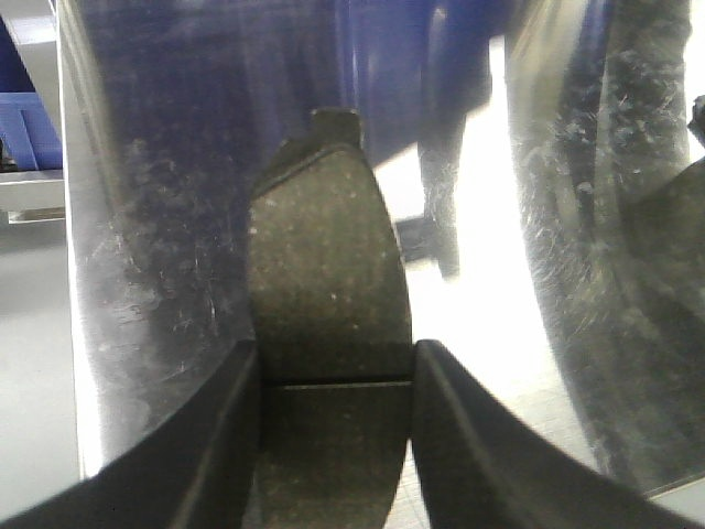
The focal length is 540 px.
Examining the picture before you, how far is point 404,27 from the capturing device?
43.9 cm

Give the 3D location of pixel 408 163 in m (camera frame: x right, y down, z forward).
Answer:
(0.047, -0.053, 0.369)

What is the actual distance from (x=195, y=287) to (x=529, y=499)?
0.260 meters

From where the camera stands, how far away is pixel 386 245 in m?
0.109

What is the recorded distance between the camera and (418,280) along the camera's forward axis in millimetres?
324

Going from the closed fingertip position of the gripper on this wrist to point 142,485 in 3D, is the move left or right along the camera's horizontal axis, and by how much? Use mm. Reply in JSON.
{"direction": "left", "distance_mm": 24}

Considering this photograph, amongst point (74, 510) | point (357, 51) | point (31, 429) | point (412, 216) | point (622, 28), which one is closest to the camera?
point (74, 510)

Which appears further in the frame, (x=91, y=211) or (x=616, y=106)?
(x=616, y=106)

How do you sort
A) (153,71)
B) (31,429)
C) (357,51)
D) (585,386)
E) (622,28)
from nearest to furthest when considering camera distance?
(585,386) < (153,71) < (357,51) < (622,28) < (31,429)

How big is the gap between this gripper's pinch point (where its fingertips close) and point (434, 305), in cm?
20.4

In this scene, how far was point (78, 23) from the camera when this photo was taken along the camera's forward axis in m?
0.393

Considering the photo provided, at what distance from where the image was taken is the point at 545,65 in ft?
1.436

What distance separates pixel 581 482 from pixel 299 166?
0.070 m

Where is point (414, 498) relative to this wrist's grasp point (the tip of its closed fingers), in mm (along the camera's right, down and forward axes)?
(36, 94, 147)

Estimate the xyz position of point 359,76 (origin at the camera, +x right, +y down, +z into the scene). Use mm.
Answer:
(15, -122, 404)

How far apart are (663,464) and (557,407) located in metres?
0.060

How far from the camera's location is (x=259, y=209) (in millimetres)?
108

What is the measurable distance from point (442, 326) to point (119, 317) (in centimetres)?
17.5

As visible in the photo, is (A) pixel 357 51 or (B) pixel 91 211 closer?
(B) pixel 91 211

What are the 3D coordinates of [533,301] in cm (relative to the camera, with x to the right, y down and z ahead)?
(11.6, 3.5, 32.7)

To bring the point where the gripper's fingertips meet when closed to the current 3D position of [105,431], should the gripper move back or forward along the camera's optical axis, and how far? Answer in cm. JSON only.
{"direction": "forward", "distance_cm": 14.1}

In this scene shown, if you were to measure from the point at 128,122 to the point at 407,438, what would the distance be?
0.304 metres

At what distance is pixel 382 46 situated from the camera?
0.424m

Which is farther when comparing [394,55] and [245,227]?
[394,55]

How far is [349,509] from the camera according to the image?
4.64 inches

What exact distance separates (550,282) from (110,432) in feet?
0.840

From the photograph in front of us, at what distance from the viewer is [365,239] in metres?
0.109
